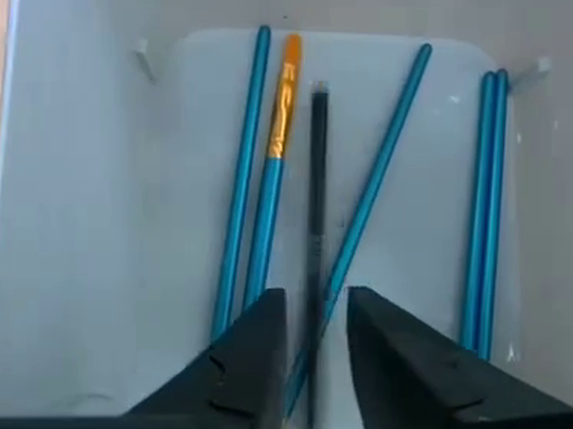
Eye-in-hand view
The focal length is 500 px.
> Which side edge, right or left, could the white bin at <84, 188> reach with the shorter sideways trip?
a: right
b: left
b
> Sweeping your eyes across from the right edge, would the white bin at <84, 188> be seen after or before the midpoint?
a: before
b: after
b
